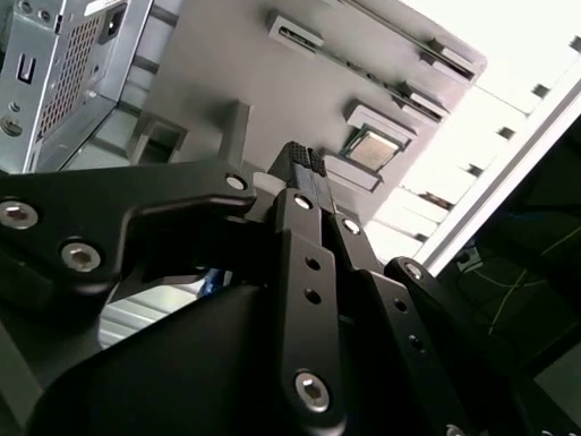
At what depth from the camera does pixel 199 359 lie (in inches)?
2.77

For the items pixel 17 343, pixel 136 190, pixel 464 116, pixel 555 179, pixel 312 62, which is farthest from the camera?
pixel 555 179

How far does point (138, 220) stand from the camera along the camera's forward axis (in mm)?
87

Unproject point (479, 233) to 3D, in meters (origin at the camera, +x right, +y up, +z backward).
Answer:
(0.574, -0.047, -1.384)

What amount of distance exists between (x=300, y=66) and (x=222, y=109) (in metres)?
0.069

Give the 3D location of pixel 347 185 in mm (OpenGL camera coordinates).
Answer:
(47, 28, -377)

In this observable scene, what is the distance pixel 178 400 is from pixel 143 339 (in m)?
0.012

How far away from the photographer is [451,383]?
0.083 m

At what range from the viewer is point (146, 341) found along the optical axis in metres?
0.069

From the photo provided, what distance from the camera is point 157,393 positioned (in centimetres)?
6.2

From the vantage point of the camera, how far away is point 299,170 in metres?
0.151

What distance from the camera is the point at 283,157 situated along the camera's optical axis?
0.160 meters

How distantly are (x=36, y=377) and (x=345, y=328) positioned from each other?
5.9 cm

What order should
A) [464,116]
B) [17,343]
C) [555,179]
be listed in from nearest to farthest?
1. [17,343]
2. [464,116]
3. [555,179]

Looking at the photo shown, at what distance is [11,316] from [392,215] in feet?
1.233

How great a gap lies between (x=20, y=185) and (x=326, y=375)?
0.200 feet

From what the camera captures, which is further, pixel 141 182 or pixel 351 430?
pixel 141 182

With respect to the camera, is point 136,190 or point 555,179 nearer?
point 136,190

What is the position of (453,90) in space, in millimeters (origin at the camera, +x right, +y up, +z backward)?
(125, 99, -345)

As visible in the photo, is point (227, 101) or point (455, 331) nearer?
point (455, 331)

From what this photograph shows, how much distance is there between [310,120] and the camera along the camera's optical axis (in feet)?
1.163

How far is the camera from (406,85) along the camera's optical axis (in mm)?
341

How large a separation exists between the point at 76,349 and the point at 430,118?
315 millimetres
